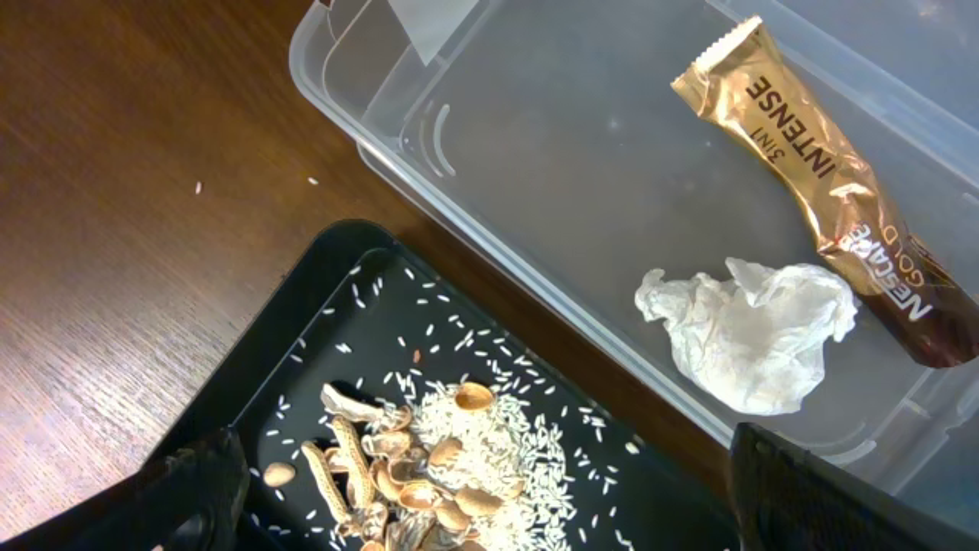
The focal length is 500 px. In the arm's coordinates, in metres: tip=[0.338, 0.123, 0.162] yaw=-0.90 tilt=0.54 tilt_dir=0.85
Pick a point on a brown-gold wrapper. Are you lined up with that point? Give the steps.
Brown-gold wrapper: pixel (819, 184)
Spot straight below the gripper: (522, 365)
Gap right in the image: about 0.137 m
Gap up in the image: about 0.087 m
Image right, in the arm's axes = (cos(yaw), sin(yaw)) = (cos(-0.90), sin(-0.90)) = (0.622, -0.783)
Image up, in the arm's axes = (-sin(yaw), cos(yaw)) = (0.783, 0.622)
Move = gap right * image right + gap up * image up = 0.137 * (0.622, -0.783) + 0.087 * (0.783, 0.622) = (0.153, -0.053) m
Target = tip + move = (0.338, 0.123) + (0.153, -0.053) = (0.491, 0.070) m
Length of the move = sqrt(0.153^2 + (-0.053)^2) = 0.162 m
Lined up (within 0.02 m)? 0.162 >= 0.02, so no
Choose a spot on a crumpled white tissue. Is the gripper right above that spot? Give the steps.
Crumpled white tissue: pixel (757, 328)
Spot straight below the gripper: (522, 365)
Gap right in the image: about 0.098 m
Gap up in the image: about 0.022 m
Image right, in the arm's axes = (cos(yaw), sin(yaw)) = (cos(-0.90), sin(-0.90)) = (0.622, -0.783)
Image up, in the arm's axes = (-sin(yaw), cos(yaw)) = (0.783, 0.622)
Move = gap right * image right + gap up * image up = 0.098 * (0.622, -0.783) + 0.022 * (0.783, 0.622) = (0.078, -0.063) m
Target = tip + move = (0.338, 0.123) + (0.078, -0.063) = (0.416, 0.060) m
Length of the move = sqrt(0.078^2 + (-0.063)^2) = 0.100 m
Lined up (within 0.02 m)? 0.100 >= 0.02, so no
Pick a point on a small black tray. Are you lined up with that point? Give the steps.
Small black tray: pixel (292, 368)
Spot straight below the gripper: (522, 365)
Gap right in the image: about -0.128 m
Gap up in the image: about -0.004 m
Image right, in the arm's axes = (cos(yaw), sin(yaw)) = (cos(-0.90), sin(-0.90)) = (0.622, -0.783)
Image up, in the arm's axes = (-sin(yaw), cos(yaw)) = (0.783, 0.622)
Move = gap right * image right + gap up * image up = -0.128 * (0.622, -0.783) + (-0.004) * (0.783, 0.622) = (-0.083, 0.098) m
Target = tip + move = (0.338, 0.123) + (-0.083, 0.098) = (0.255, 0.221) m
Length of the move = sqrt((-0.083)^2 + 0.098^2) = 0.128 m
Lined up (within 0.02 m)? 0.128 >= 0.02, so no
